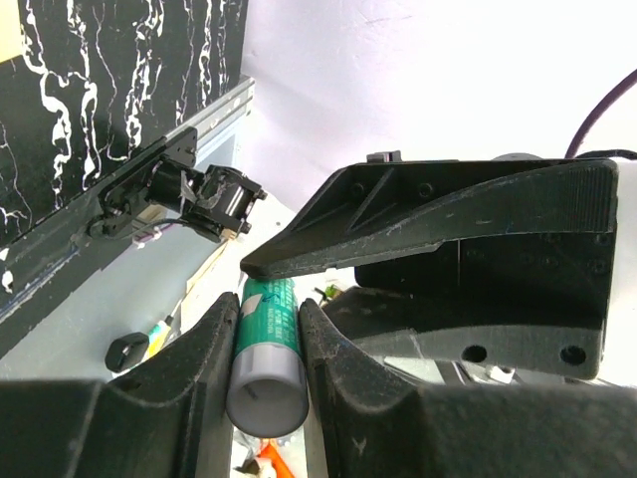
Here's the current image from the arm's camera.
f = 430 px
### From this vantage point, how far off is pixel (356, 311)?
Roughly 6.8 in from the viewpoint.

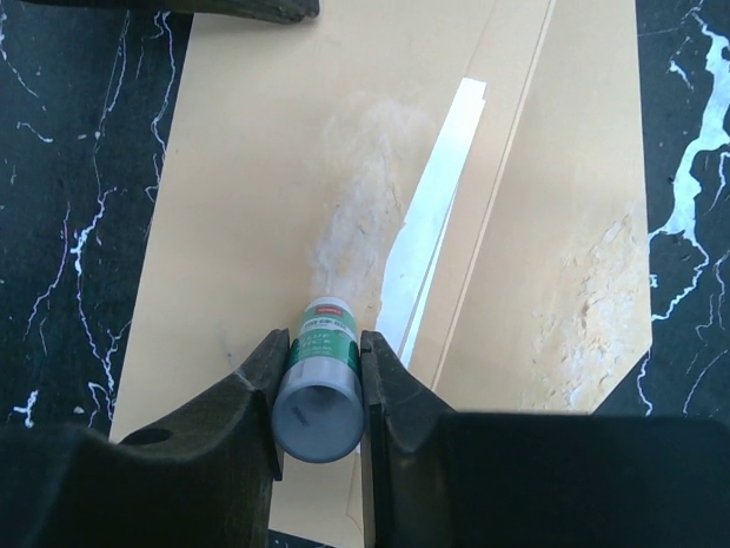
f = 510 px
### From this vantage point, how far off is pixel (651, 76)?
Roughly 6.5 in from the viewpoint.

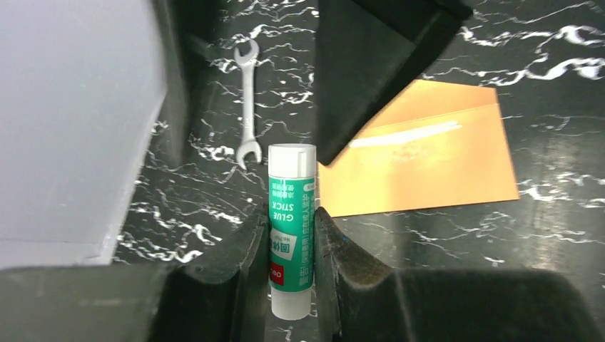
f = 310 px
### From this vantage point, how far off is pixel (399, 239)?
Roughly 14.2 in from the viewpoint.

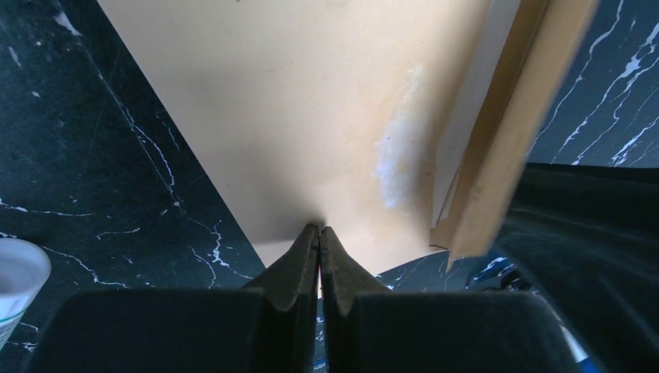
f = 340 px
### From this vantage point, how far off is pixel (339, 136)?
Roughly 4.3 in from the viewpoint.

